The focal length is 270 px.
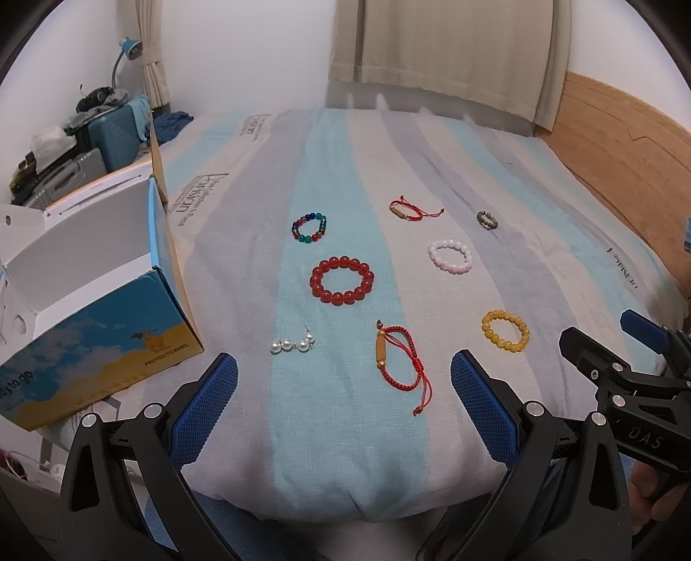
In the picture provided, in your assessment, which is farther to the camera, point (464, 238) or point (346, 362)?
point (464, 238)

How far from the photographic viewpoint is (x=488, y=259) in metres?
0.373

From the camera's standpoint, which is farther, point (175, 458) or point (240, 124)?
point (240, 124)

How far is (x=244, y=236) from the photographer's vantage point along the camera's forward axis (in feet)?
1.247

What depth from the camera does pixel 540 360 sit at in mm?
252

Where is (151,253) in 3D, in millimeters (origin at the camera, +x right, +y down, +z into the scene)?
(-155, -24, 172)

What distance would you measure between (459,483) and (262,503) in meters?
0.170

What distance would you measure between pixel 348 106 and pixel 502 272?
1129 mm

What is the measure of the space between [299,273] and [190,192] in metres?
0.394

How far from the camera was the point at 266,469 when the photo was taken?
176mm

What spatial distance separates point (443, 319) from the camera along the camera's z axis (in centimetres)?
29.3

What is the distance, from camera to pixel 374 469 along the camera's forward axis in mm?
182

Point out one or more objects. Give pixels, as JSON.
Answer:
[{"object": "red cord bracelet", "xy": [398, 358]}, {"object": "red bead bracelet", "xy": [342, 280]}, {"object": "yellow bead bracelet", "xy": [505, 332]}]

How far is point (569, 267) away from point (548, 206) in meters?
0.322

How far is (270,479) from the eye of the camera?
170 millimetres

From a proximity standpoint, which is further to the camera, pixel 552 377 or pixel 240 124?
pixel 240 124

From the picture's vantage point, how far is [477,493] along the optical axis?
159 mm

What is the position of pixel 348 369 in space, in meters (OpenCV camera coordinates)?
(0.005, 0.084, 0.247)
